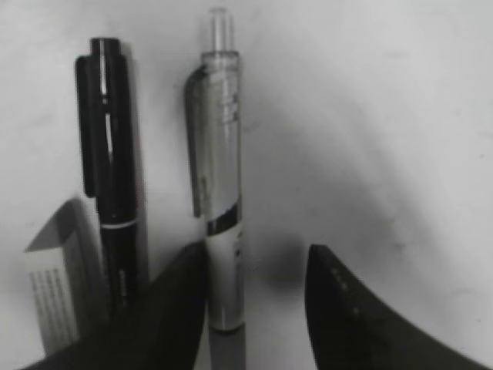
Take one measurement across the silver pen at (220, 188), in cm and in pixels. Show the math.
Actual size: about 1.5 cm
Edge pixels: (192, 189), (241, 188)
Size in the image = sqrt((241 - 192)^2 + (189 - 188)^2) = 49 px
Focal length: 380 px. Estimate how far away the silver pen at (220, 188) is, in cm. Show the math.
Depth = focal length * actual size / size in the image = 380 * 1.5 / 49 = 11.6 cm
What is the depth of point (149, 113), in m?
0.111
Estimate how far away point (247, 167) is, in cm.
12.0
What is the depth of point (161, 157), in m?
0.115
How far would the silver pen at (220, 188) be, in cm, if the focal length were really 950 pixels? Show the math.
Depth = focal length * actual size / size in the image = 950 * 1.5 / 49 = 29.1 cm
